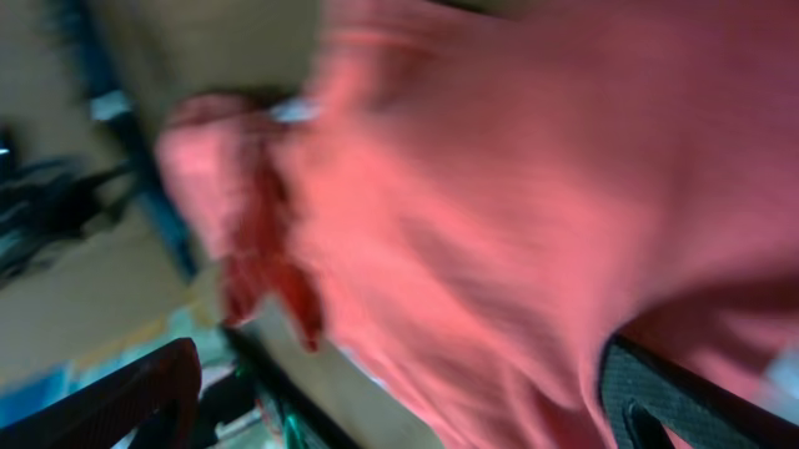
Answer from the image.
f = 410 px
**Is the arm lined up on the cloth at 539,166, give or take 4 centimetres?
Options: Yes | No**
No

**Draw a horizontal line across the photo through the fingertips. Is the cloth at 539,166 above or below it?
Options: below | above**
above

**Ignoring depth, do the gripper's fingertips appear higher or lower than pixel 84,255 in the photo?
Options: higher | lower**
lower

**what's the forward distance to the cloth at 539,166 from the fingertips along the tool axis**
0.6 inches

